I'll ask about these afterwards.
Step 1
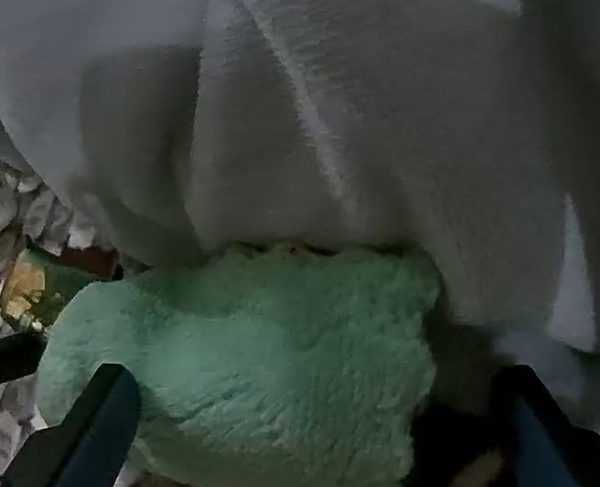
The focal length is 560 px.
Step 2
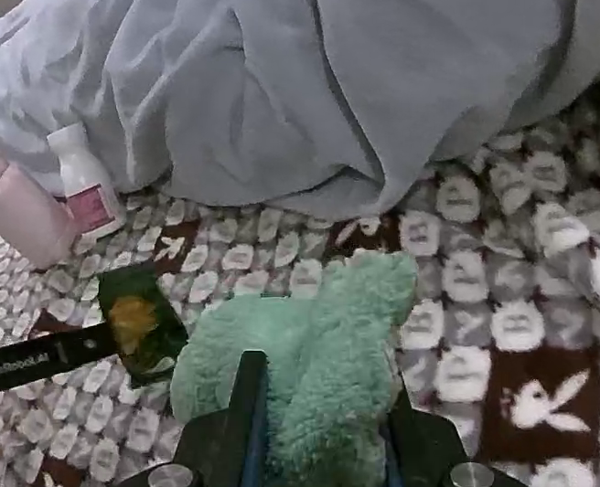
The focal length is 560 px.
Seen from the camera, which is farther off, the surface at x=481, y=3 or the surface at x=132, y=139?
surface at x=132, y=139
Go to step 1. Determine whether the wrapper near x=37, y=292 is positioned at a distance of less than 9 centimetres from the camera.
no
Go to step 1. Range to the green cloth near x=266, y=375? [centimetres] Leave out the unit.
10.0
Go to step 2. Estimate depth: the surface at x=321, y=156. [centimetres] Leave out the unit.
32.2
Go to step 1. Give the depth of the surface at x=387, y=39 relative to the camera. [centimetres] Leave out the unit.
6.8
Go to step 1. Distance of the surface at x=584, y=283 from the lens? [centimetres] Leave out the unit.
8.4
